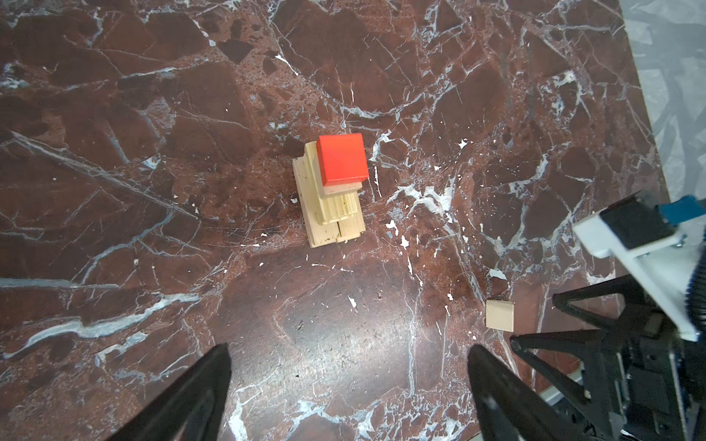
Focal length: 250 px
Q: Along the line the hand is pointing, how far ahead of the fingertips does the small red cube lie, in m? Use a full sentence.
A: For the fingertips to be even with the small red cube, the arm must advance 0.109 m.
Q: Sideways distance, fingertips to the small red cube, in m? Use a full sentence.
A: Centering the tool tip on the small red cube calls for a sideways translation of 0.006 m to the left.
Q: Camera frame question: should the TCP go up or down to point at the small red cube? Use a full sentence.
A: To aim directly at the small red cube, the end effector must shift, in its own camera frame, up.
